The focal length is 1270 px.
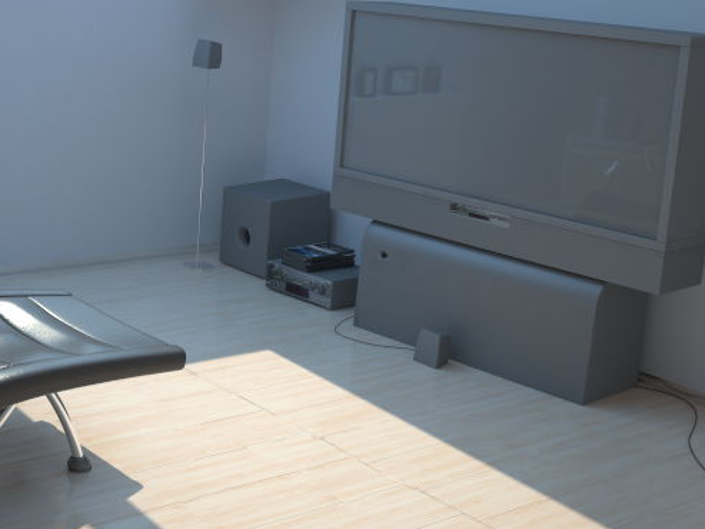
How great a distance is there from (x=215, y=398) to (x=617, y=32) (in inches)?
79.4

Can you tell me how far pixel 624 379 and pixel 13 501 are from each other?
2.55m

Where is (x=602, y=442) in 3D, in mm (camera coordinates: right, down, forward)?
(887, 630, 4632)

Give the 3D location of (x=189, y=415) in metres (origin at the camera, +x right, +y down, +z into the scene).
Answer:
(-0.58, 0.54, 4.53)

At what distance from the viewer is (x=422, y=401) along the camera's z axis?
4888mm

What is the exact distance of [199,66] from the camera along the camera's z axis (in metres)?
6.29

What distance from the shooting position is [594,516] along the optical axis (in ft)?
13.1

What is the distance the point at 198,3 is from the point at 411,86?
1.61 metres

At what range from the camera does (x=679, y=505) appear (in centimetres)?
415

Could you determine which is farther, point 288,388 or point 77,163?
point 77,163

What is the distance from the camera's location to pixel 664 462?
4.50 meters

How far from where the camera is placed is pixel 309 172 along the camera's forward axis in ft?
22.3

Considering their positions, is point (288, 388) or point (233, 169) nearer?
point (288, 388)

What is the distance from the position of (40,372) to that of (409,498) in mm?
1610

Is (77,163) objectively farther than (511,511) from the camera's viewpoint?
Yes

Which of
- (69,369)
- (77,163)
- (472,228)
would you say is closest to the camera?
(69,369)

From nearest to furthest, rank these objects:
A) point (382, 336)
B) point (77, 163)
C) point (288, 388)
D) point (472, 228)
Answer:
point (288, 388) < point (472, 228) < point (382, 336) < point (77, 163)

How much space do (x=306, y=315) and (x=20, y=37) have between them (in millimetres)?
1887

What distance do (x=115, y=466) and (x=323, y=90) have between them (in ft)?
10.2

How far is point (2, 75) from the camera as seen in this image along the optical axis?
19.2 ft

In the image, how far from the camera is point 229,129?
684 cm

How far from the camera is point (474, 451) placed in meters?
4.44

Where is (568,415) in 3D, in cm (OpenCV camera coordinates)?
(81, 56, 488)
